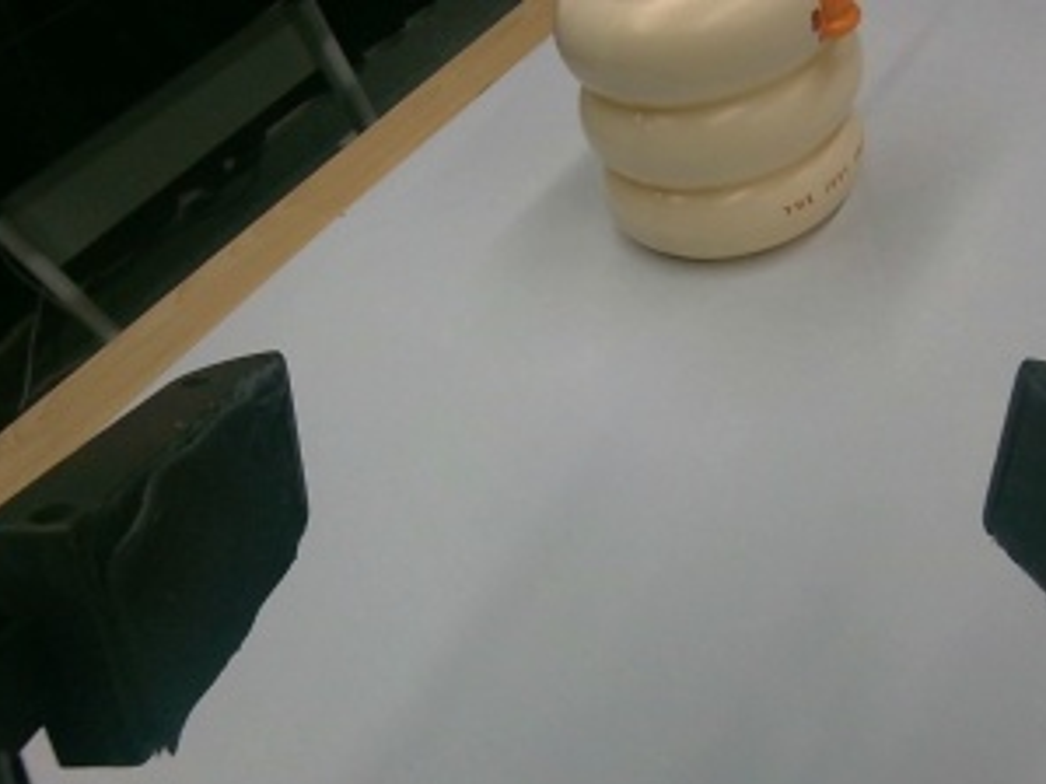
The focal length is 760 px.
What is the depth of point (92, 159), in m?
1.420
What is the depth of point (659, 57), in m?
0.234
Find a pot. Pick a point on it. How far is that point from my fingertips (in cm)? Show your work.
Where the fingertips would meet: pixel (624, 387), depth ≈ 10.8 cm
Pot: pixel (715, 131), depth ≈ 24.7 cm
Forward = object depth - fingertip depth = 24.7 - 10.8 = 13.9 cm
Right of the fingertips ≈ 3.6 cm
Down from the fingertips ≈ -9.0 cm
Distance = sqrt(forward^2 + right^2 + down^2) = sqrt(13.9^2 + 3.6^2 + (-9.0)^2) = 16.9 cm
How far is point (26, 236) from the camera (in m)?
1.369
